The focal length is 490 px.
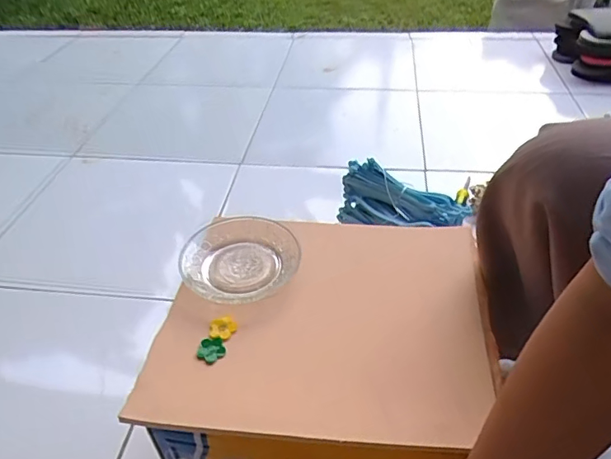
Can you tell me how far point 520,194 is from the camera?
361 mm

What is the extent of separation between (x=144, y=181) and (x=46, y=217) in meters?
0.256

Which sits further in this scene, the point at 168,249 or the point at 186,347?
the point at 168,249

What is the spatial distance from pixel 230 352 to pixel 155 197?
89.3cm

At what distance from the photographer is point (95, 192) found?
3.801ft

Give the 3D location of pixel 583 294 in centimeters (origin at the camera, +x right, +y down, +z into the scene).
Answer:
(15.2, 3.5, 26.8)

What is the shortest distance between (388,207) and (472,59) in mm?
949

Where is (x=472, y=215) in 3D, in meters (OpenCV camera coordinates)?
(0.283, -0.023, 0.830)

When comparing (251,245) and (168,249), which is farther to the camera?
(168,249)

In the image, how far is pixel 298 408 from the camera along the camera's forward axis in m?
0.368

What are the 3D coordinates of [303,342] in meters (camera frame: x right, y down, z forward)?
(-0.001, 0.095, 0.412)

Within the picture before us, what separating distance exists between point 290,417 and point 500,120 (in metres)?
1.157

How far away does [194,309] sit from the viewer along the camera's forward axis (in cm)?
43.7

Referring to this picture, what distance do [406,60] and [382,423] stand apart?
6.657 feet

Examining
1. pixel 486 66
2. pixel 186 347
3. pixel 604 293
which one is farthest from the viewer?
pixel 486 66

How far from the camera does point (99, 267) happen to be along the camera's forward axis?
1.348 meters

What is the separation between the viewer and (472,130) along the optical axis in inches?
50.59

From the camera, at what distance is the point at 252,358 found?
40.5 cm

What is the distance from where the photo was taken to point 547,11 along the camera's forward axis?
1591 millimetres

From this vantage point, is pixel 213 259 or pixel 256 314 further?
pixel 213 259

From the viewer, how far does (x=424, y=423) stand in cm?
35.9

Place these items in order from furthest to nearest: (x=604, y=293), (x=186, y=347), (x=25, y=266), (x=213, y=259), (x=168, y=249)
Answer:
(x=168, y=249)
(x=25, y=266)
(x=213, y=259)
(x=186, y=347)
(x=604, y=293)

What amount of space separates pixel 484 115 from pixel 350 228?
0.933m
